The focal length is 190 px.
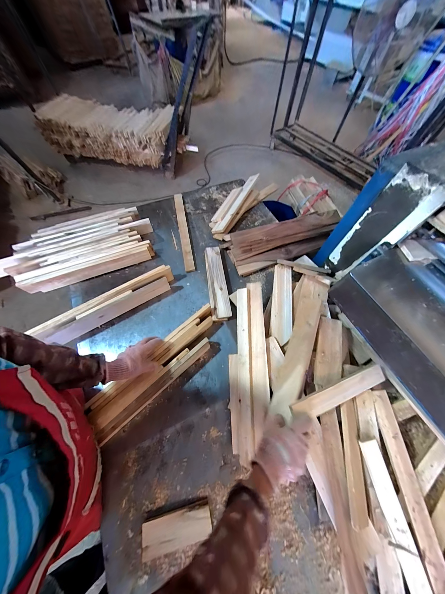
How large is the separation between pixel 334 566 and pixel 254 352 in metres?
0.513

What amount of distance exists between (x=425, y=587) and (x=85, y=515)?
29.51 inches

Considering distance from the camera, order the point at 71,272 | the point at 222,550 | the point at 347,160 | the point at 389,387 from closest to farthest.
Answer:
1. the point at 222,550
2. the point at 389,387
3. the point at 71,272
4. the point at 347,160

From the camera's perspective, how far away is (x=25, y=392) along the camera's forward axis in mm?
226

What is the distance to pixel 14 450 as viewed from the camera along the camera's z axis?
192mm

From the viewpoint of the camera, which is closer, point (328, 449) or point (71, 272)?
point (328, 449)

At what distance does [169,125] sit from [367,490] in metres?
2.393

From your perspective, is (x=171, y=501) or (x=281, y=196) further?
(x=281, y=196)

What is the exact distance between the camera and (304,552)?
0.452 m

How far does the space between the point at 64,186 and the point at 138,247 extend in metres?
2.072

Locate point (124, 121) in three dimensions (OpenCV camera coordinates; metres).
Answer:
(-1.002, -1.790, 1.910)

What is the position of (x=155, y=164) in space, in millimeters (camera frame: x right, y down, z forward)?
(-729, -1434, 2033)

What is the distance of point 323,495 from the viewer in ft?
1.474

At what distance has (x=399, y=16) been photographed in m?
1.339

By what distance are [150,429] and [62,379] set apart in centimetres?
30.4

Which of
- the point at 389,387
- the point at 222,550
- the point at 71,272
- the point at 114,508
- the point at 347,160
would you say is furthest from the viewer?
the point at 347,160

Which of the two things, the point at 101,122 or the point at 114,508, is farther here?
the point at 101,122

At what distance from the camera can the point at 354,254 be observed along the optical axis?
65.7 cm

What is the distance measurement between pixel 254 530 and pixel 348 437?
33.5 cm

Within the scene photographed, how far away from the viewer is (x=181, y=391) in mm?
606

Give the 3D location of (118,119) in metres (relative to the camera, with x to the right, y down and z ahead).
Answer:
(-1.020, -1.748, 1.843)

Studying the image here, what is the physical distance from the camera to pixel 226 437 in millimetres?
553

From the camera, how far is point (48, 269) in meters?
0.726
